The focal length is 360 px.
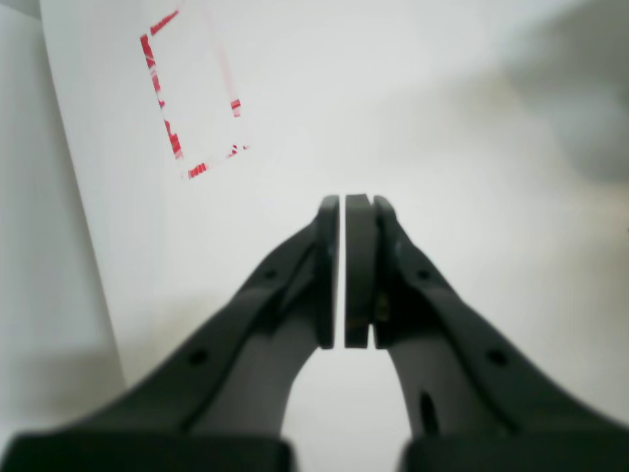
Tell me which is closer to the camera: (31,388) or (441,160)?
(441,160)

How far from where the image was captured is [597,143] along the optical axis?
0.18 meters

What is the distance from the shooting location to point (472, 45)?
0.22 metres

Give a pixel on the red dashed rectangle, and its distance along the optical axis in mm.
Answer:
(188,99), 345 mm

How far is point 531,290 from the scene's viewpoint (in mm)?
202

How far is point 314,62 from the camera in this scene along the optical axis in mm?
276

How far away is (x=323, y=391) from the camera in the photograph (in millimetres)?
277

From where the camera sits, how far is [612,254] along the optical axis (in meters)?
0.18

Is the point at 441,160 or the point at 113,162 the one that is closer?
the point at 441,160

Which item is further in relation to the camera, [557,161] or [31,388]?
[31,388]

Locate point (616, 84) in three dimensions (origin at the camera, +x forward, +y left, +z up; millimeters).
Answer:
(179, -167, 84)

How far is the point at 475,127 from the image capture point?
0.22m

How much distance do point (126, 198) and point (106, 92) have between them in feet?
0.39

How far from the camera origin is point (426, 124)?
0.23m

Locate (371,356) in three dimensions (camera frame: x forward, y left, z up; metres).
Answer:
(0.255, -0.042, -0.087)

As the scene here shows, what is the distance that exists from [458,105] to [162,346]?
344mm

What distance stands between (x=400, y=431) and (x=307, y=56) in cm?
28.8

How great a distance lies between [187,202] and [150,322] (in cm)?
13.1
